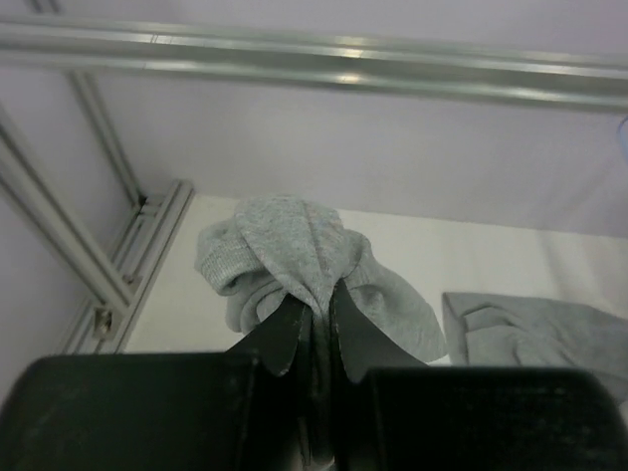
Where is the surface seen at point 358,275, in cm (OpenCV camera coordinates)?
(1.7, 1.5, 15.0)

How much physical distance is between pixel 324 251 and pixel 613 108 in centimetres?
26.7

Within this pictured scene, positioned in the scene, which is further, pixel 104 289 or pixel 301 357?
pixel 104 289

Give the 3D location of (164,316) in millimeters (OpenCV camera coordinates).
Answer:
(-263, 142, 686)

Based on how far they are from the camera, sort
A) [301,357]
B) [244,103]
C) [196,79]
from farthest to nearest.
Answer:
1. [244,103]
2. [196,79]
3. [301,357]

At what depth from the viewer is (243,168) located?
0.793 metres

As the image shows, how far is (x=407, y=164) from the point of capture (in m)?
0.739

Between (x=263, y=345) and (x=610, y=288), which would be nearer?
(x=263, y=345)

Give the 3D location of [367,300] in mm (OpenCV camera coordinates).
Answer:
(22, 27, 161)

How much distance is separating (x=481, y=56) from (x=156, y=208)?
0.737 metres

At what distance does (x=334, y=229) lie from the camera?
13.8cm

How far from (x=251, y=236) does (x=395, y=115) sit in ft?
1.921

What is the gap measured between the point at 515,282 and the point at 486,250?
0.085 m

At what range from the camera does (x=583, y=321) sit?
660 millimetres

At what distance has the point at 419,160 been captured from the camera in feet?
2.387

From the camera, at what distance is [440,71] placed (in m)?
0.271

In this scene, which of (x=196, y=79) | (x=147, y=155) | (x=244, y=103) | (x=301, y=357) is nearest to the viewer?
(x=301, y=357)

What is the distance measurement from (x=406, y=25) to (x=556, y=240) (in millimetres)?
563

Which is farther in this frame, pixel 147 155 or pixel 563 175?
pixel 147 155

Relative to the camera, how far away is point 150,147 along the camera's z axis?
0.778 m

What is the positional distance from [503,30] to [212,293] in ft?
2.052

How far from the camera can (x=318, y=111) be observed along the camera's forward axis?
26.37 inches

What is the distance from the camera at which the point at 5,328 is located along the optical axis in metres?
0.559
